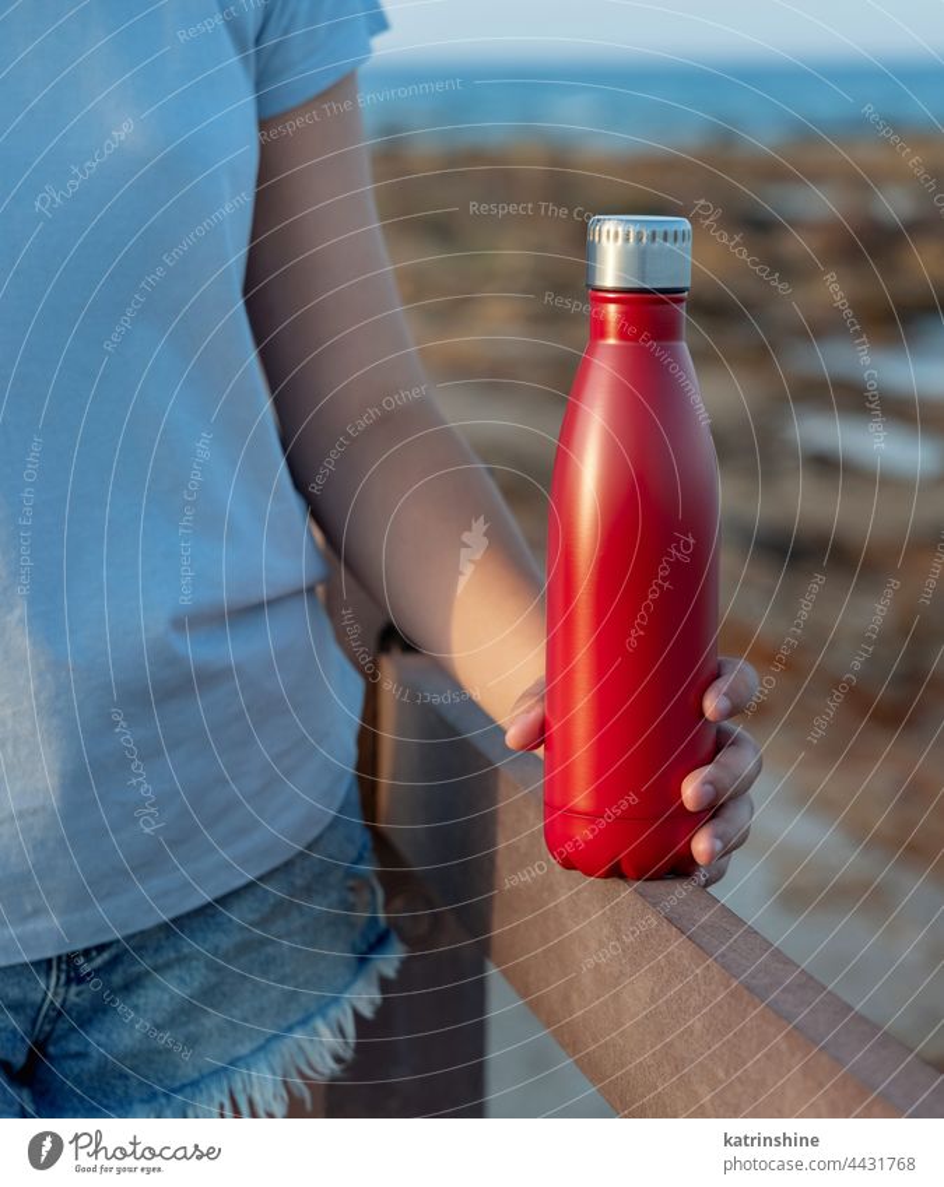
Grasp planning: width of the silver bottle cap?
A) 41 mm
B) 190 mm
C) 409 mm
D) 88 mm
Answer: A)
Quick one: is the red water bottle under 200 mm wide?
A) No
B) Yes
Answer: B)
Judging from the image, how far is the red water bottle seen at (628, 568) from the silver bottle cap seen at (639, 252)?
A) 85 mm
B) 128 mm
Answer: B)
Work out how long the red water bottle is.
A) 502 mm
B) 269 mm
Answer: B)
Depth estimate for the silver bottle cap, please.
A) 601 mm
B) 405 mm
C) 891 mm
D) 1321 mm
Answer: C)
